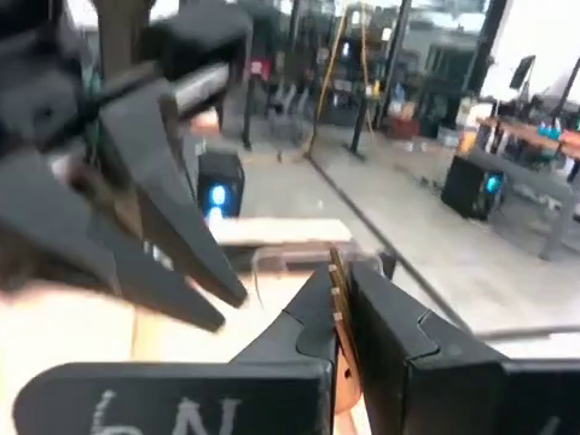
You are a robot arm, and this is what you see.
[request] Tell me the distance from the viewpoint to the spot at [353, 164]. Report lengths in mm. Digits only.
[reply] 4347
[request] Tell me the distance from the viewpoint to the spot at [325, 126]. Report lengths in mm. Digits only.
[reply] 4853
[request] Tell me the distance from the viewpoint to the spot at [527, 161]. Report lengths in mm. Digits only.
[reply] 3233
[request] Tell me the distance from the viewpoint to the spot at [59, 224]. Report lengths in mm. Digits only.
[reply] 119
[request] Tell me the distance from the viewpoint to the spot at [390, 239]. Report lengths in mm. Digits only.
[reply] 2763
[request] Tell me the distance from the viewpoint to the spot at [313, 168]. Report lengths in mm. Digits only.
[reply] 4003
